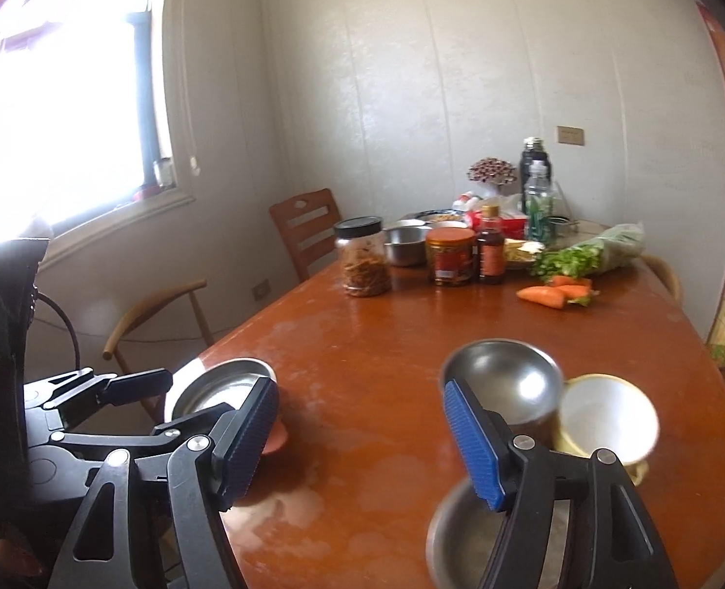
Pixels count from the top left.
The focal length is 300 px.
Estimate, in the real 3D scene, the distance from the spot at pixel (375, 148) to the spot at pixel (253, 108).
Answer:
664 mm
Next: depth of the spot at pixel (375, 148) minus depth of the spot at pixel (493, 129).
Answer:
264 mm
Compare the depth of the spot at pixel (379, 97) and the spot at pixel (485, 431); which is closer to the camera?
Answer:
The spot at pixel (485, 431)
Please tell me the depth of the spot at pixel (341, 361) as seen from the camera.
Answer:
407 mm
What's the camera's distance to the spot at pixel (253, 108)?
Answer:
1243 mm
Could you tell me how far apart the spot at pixel (341, 361) and the spot at pixel (309, 243) really are?
Answer:
1131 mm
Is the spot at pixel (309, 243) out past 2400 mm from the camera?
Answer:
No
